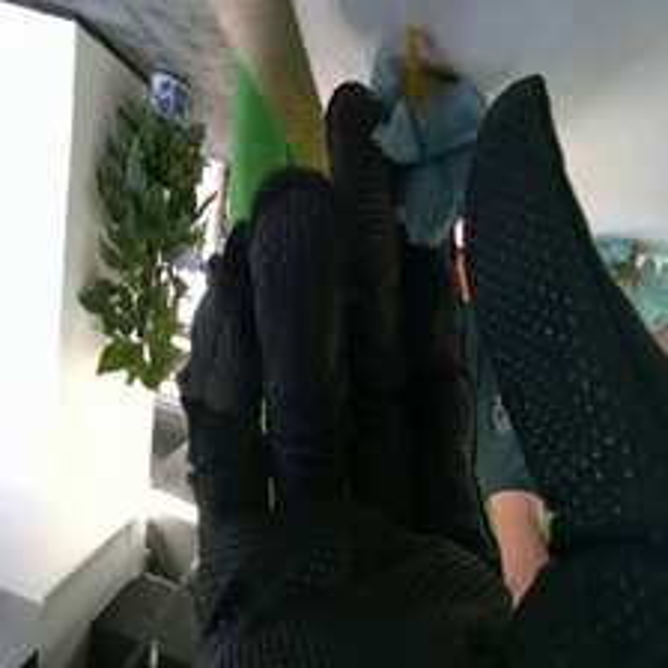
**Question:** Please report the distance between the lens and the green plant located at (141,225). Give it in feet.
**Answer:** approx. 8.3 feet

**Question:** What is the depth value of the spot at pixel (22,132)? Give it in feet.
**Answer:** approx. 6.8 feet

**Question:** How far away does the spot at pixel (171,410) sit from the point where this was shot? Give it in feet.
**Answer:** approx. 10.3 feet

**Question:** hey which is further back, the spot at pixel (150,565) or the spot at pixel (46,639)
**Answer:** the spot at pixel (150,565)

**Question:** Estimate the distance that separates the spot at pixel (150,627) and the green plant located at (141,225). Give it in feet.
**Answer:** approx. 5.6 feet

